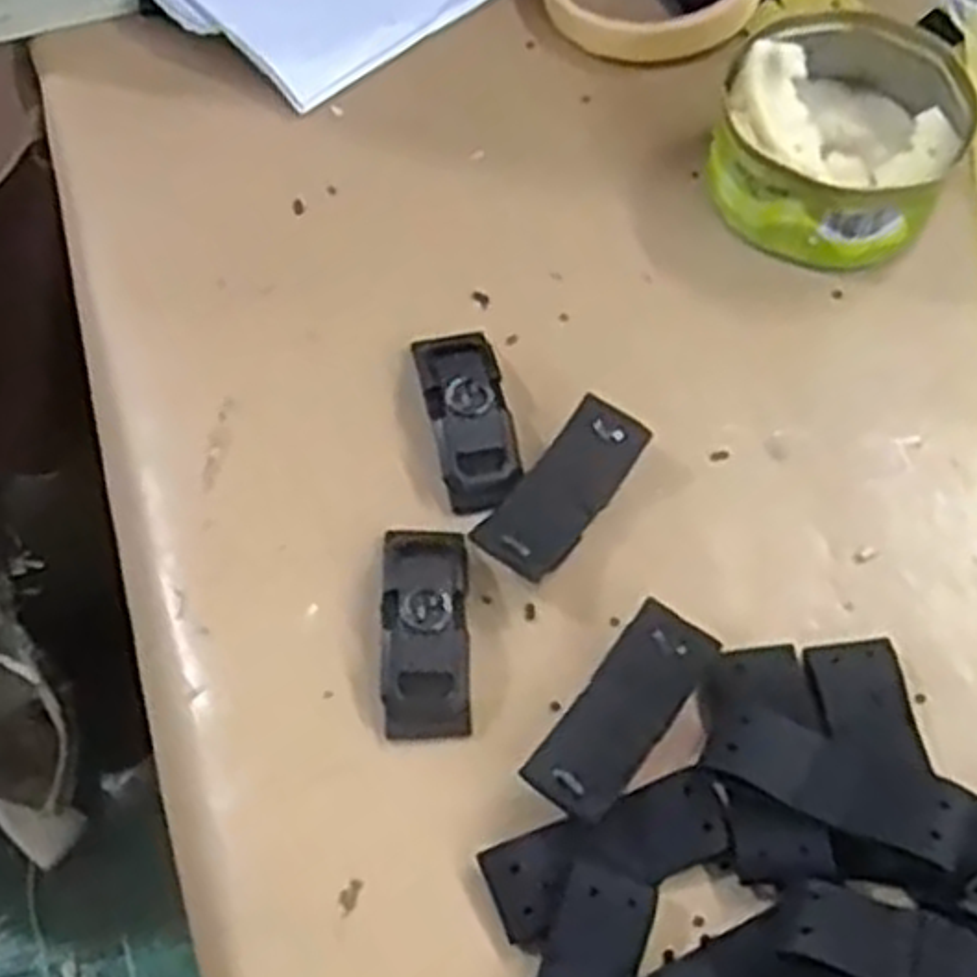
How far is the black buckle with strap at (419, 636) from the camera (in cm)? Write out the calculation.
Edges: (422, 531), (426, 740)
Real span ~ 6.1 cm
Apparent span = sqrt((426 - 422)**2 + (740 - 531)**2) = 209 px
Focal length ~ 1250 px
Depth = focal length * real span / apparent span = 1250 * 6.1 / 209 = 36.5 cm
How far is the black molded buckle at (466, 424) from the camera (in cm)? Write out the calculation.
Edges: (447, 336), (490, 511)
Real span ~ 5.7 cm
Apparent span = sqrt((490 - 447)**2 + (511 - 336)**2) = 180 px
Depth = focal length * real span / apparent span = 1250 * 5.7 / 180 = 39.6 cm
